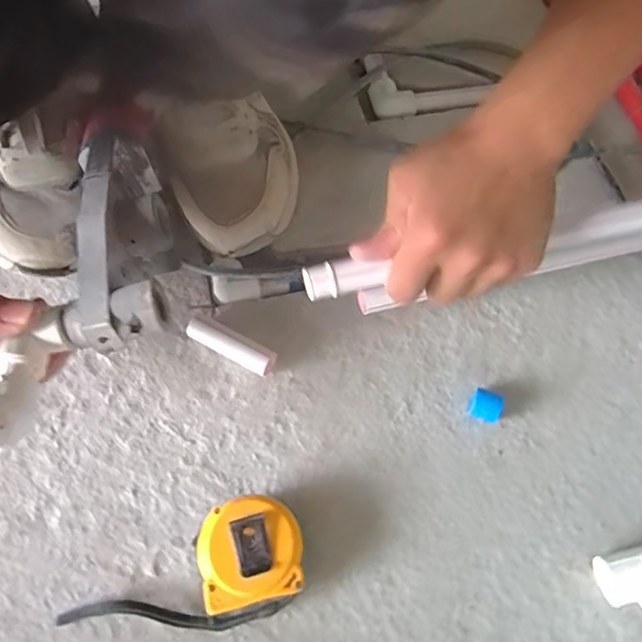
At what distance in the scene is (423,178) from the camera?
1.032 feet

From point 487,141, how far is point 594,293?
22.8 centimetres

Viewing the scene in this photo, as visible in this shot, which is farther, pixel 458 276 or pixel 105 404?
pixel 105 404

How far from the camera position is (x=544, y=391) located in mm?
424

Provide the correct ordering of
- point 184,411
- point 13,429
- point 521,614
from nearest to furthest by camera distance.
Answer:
point 13,429
point 521,614
point 184,411

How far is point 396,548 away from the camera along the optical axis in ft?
1.215

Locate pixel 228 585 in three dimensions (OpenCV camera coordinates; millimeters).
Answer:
(-55, 158, 325)

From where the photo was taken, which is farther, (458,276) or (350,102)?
(350,102)

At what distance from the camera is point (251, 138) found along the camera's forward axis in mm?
457

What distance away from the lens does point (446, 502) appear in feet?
1.266

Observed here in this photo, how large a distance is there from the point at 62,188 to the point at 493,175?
33.0 centimetres

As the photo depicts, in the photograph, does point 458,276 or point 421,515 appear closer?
point 458,276

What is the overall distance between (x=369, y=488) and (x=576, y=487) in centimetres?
15.2

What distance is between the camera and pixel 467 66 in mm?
568

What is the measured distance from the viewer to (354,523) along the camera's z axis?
377 millimetres

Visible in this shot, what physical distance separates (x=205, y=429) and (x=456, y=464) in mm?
188

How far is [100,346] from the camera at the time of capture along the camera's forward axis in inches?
13.03

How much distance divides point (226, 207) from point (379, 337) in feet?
0.541

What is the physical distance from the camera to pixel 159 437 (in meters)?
0.400

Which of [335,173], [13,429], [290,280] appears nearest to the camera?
[13,429]

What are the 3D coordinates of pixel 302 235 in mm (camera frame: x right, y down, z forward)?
(-16, -77, 485)

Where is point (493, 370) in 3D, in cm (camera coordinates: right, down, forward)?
(13.8, 4.0, 43.0)

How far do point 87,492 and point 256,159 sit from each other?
0.945 feet
